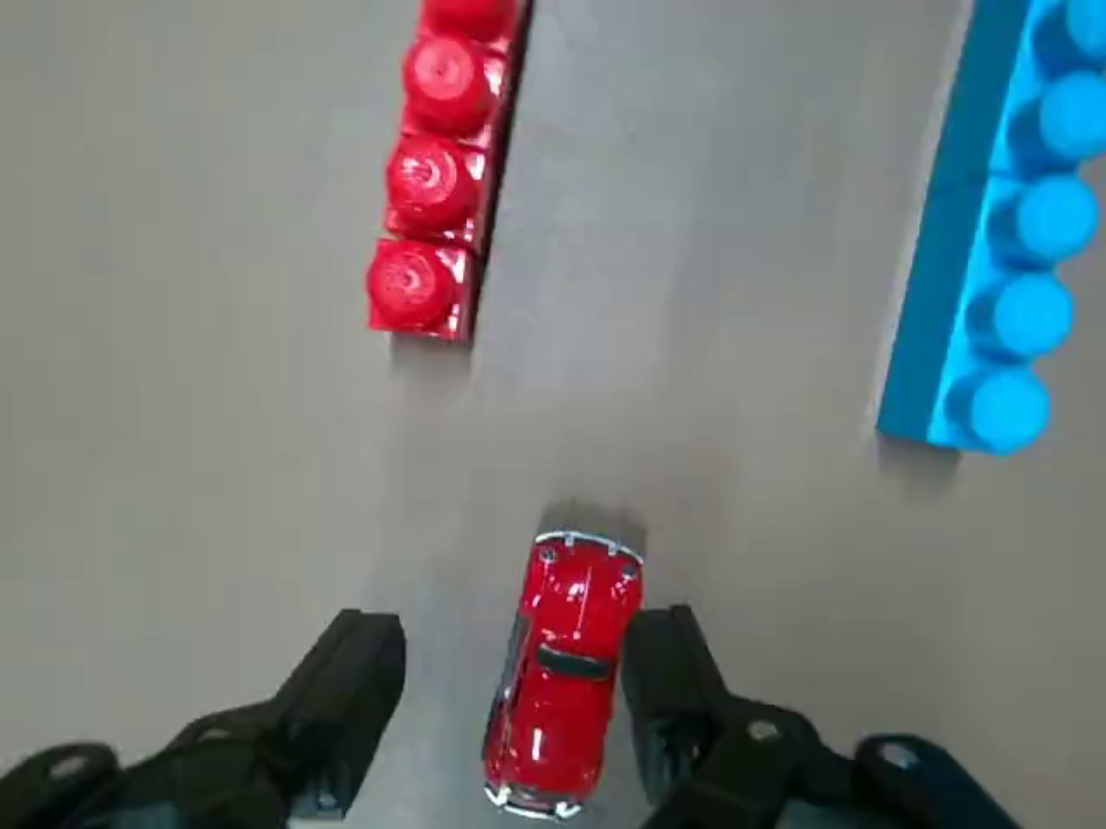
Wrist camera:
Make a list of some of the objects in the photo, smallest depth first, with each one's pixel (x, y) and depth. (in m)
1. red toy brick: [455, 87]; 0.202 m
2. red toy brick: [441, 190]; 0.204 m
3. red toy brick: [413, 287]; 0.206 m
4. blue toy brick: [1029, 92]; 0.225 m
5. blue toy brick: [984, 297]; 0.225 m
6. red toy car: [550, 714]; 0.230 m

